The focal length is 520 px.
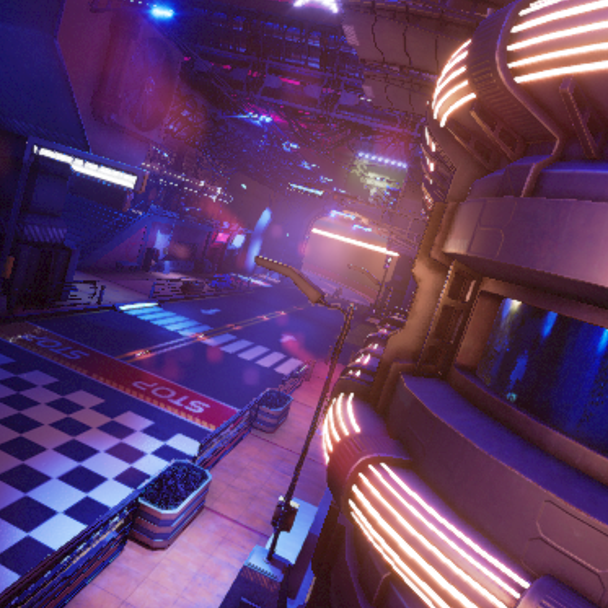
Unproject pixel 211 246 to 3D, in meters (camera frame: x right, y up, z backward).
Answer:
(-10.28, 6.23, -55.75)

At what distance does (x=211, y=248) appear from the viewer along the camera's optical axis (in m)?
56.2

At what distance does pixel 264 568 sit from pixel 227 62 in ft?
105

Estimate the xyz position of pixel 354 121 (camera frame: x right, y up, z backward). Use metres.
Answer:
(2.90, 11.00, -31.42)

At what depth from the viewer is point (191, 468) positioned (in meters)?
12.2

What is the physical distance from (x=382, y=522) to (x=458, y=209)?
12.7 ft

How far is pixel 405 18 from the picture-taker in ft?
43.7

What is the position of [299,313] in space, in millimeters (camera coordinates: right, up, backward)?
(-641, -825, -46807)

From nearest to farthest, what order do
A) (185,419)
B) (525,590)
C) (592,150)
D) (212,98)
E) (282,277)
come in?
1. (525,590)
2. (592,150)
3. (185,419)
4. (212,98)
5. (282,277)

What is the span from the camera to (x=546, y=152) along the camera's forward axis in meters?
5.49

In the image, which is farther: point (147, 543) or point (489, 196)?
point (147, 543)

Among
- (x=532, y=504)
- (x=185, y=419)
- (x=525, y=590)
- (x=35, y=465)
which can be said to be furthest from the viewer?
(x=185, y=419)

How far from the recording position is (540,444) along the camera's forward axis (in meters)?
5.05

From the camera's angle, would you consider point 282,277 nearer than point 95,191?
No

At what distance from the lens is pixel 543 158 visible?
5.40 metres

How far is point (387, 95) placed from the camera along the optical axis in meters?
20.0

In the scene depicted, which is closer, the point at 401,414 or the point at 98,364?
the point at 401,414

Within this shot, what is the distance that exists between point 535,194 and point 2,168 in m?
24.0

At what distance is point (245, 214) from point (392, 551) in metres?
65.8

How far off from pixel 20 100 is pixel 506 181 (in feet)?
68.5

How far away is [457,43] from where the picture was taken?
45.3 feet

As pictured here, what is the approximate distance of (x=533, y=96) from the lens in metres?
5.16

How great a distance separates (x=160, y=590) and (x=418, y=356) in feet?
20.5
